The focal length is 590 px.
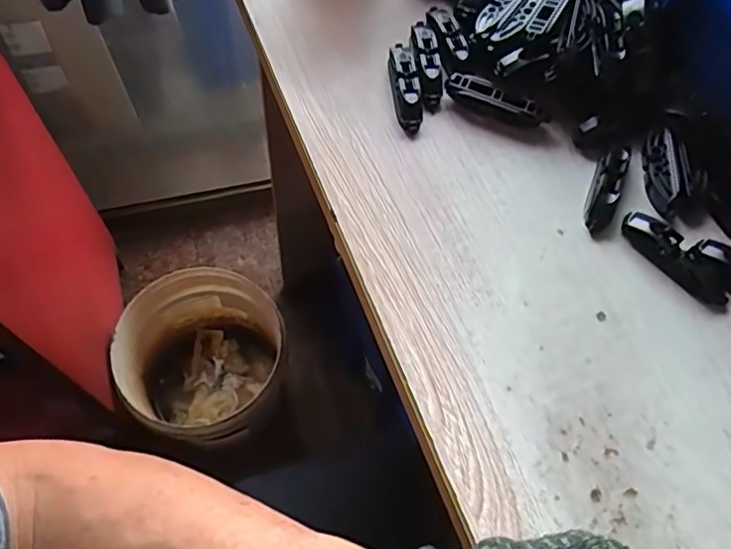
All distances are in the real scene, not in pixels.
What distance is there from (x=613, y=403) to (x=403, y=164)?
0.706 ft

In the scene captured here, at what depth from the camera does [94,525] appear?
0.289m

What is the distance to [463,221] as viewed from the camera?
1.377 ft

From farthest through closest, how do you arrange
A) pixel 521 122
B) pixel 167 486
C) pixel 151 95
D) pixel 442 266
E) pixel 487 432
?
pixel 151 95
pixel 521 122
pixel 442 266
pixel 487 432
pixel 167 486

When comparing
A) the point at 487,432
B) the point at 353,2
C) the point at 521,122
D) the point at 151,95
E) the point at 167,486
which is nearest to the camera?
the point at 167,486

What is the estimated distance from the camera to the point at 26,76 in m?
1.045

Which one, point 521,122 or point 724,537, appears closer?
point 724,537

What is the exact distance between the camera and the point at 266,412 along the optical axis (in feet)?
4.095

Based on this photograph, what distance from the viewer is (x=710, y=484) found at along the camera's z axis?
1.131 ft

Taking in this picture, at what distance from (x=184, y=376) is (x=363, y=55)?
74.6 cm

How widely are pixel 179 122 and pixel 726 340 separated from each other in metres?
1.203

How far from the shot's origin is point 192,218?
1.255m

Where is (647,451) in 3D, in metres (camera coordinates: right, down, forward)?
(0.166, 0.104, 0.352)

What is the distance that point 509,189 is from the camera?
1.427 ft

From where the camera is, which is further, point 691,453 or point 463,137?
point 463,137

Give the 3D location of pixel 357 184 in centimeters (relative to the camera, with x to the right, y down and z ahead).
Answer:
(-0.6, -6.6, 42.8)

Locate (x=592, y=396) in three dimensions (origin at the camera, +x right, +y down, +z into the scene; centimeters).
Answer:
(14.0, 7.5, 36.7)

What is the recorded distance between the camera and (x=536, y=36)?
0.444m

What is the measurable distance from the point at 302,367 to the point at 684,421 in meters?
0.922

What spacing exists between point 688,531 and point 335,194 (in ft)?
0.978

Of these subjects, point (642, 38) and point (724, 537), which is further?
point (642, 38)

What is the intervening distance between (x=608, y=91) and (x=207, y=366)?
83.2 cm

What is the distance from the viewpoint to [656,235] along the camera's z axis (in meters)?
0.405
